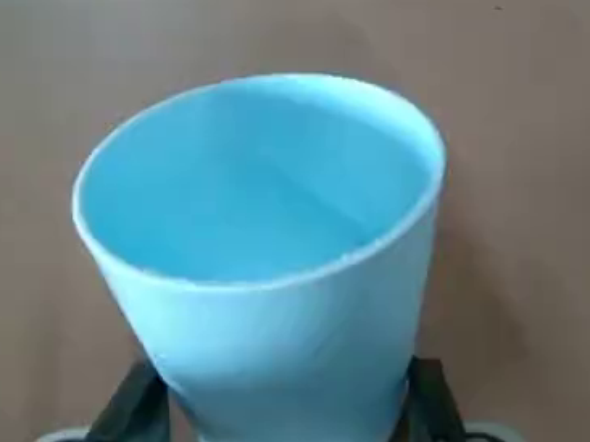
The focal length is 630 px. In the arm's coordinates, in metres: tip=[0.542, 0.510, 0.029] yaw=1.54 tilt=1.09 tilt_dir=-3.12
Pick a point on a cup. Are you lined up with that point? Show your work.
Cup: at (268, 260)
Going straight down, the gripper lands at: (303, 437)
Error right in the picture ~ -0.007 m
Error up in the picture ~ 0.034 m
Picture right, in the arm's axes = (cos(yaw), sin(yaw)) = (cos(1.54), sin(1.54)) = (0.031, 1.000)
Picture up, in the arm's axes = (-sin(yaw), cos(yaw)) = (-1.000, 0.031)
Move = error right * picture right + error up * picture up = -0.007 * (0.031, 1.000) + 0.034 * (-1.000, 0.031) = (-0.034, -0.006) m
Target = tip + move = (0.542, 0.510) + (-0.034, -0.006) = (0.508, 0.504) m
Length of the move = sqrt((-0.034)**2 + (-0.006)**2) = 0.035 m
Lined up (within 0.02 m)? 0.035 >= 0.02, so no
